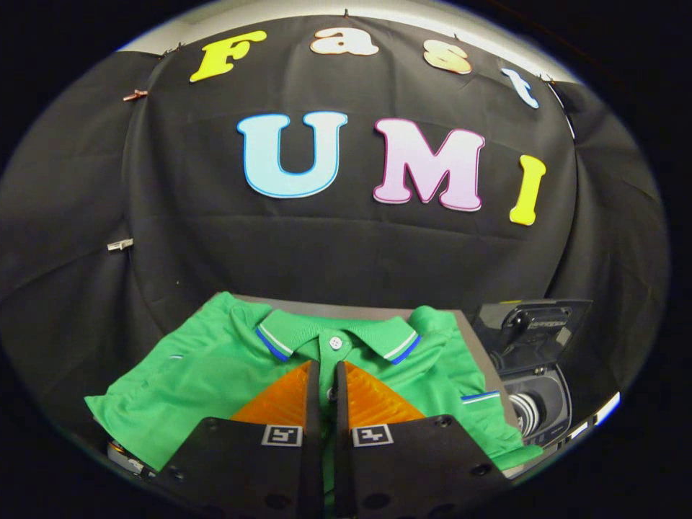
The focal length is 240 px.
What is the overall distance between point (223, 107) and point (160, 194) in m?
0.399

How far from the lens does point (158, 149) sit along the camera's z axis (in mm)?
523

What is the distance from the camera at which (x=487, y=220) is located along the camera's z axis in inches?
28.07

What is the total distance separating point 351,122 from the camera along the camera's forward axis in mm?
588

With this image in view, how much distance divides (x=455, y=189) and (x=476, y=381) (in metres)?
0.691

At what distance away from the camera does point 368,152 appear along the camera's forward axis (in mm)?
637

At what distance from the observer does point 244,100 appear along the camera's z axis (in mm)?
506

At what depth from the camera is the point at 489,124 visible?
564 millimetres

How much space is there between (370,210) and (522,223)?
23.54 inches

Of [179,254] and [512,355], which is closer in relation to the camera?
[512,355]

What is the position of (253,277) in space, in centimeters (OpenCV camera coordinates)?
(-32.0, 6.8, 77.3)

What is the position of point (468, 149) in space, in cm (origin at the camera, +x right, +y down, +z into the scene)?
(40.6, -41.3, 61.4)

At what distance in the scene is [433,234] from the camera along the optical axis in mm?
740

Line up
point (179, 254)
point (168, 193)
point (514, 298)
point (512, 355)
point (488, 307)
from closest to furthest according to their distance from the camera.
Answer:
point (488, 307)
point (512, 355)
point (168, 193)
point (179, 254)
point (514, 298)

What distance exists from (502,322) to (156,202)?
40.51 inches

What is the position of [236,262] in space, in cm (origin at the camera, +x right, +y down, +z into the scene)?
(-37.0, 0.7, 74.4)

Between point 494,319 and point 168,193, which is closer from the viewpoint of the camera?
point 494,319

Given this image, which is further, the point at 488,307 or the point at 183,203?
the point at 183,203

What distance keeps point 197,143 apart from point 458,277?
3.415ft

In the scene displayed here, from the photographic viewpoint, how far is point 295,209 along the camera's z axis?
27.09 inches

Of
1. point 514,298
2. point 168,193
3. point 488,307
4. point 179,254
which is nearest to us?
point 488,307

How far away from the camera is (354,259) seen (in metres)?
0.768

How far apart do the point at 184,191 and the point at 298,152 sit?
1.320 ft
